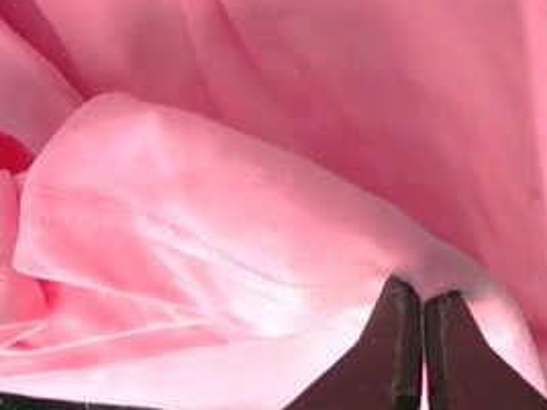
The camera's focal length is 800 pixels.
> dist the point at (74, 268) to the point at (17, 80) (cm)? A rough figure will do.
9
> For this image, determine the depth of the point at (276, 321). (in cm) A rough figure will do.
18
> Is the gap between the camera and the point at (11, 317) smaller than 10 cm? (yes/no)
no
